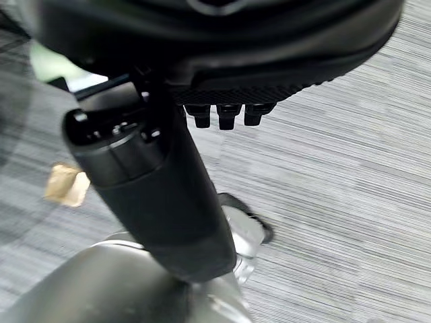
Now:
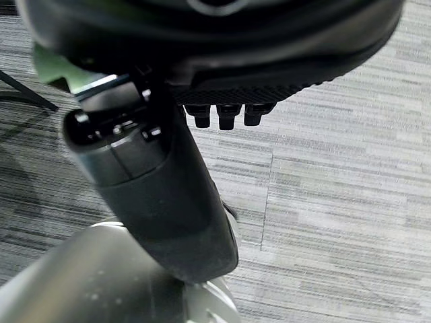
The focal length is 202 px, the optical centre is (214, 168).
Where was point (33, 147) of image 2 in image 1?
[10, 75]
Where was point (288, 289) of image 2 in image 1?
hidden
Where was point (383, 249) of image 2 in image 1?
[324, 207]
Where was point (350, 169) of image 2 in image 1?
[306, 130]
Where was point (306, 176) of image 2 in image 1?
[262, 131]
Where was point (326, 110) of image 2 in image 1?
hidden
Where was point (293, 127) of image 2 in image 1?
hidden
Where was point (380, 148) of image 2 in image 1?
[339, 113]
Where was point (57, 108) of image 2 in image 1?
hidden
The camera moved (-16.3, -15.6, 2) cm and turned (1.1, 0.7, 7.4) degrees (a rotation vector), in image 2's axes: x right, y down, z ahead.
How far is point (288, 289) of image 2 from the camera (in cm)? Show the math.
Same point in image 1: hidden, so can't triangulate
Estimated depth ≈ 59.6 cm
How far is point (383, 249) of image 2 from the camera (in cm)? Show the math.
Same point in image 1: (324, 207)
Lens distortion: small
With the camera's turn undone = (324, 207) rotated by (-1.1, -0.7, -7.4) degrees = (326, 196)
Disparity in x = 326 − 383 = -57 px
Pixels from centre = 326 − 214 = 112 px
Depth = (focal length × move right − pixels from centre × move ahead) ÷ disparity = (202 × (-16.3) − 112 × 2) ÷ (-57) = (-3292.6 − 224) ÷ (-57) = -3516.6 ÷ (-57) = 61.7 cm
